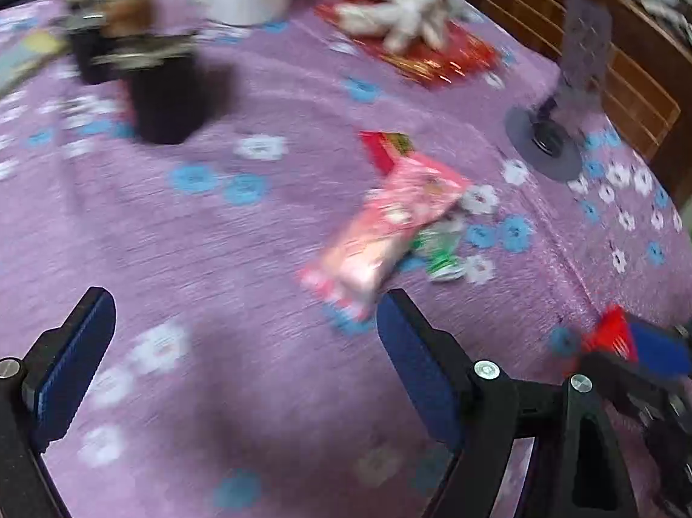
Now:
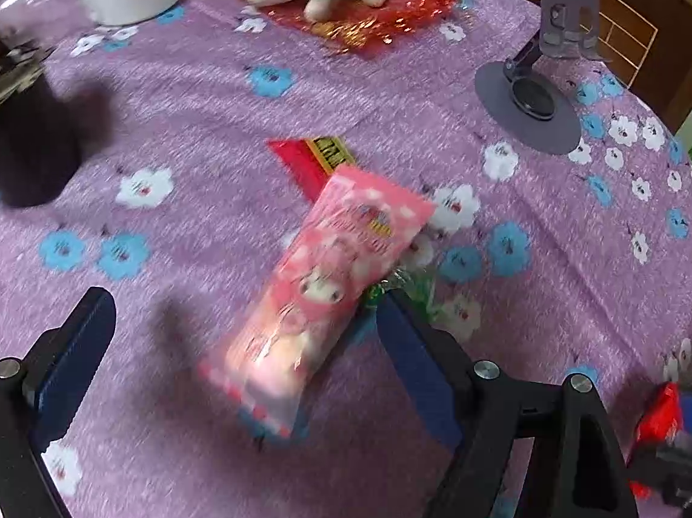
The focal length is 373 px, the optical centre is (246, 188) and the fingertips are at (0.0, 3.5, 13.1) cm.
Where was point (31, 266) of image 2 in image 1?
[162, 187]
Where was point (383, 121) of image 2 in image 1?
[436, 132]
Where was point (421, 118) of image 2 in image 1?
[463, 135]
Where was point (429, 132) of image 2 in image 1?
[467, 146]
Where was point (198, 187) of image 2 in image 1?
[305, 153]
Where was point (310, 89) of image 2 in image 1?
[389, 101]
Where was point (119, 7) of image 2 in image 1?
[238, 11]
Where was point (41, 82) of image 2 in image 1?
[192, 51]
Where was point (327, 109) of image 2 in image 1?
[399, 117]
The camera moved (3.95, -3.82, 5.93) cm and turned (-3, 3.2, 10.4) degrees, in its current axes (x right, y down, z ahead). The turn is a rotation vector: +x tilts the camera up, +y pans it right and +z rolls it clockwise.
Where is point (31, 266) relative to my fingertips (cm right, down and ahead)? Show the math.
In image 1: (162, 187)
Lens distortion: too large to triangulate
Depth by eye ≈ 15.1 cm
Right of the camera ≈ -10.1 cm
Down from the camera ≈ 3.7 cm
From the fingertips = (right, down, depth) − fingertips = (-10.1, 3.7, 15.1) − (0.0, 3.5, 13.1) = (-10.1, 0.2, 2.0) cm
Between the fingers? no
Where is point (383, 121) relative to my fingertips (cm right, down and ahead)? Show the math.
In image 1: (436, 132)
Lens distortion: too large to triangulate
Depth by eye ≈ 16.7 cm
Right of the camera ≈ 6.5 cm
Down from the camera ≈ -3.2 cm
From the fingertips = (right, down, depth) − fingertips = (6.5, -3.2, 16.7) − (0.0, 3.5, 13.1) = (6.5, -6.7, 3.6) cm
Between the fingers? no
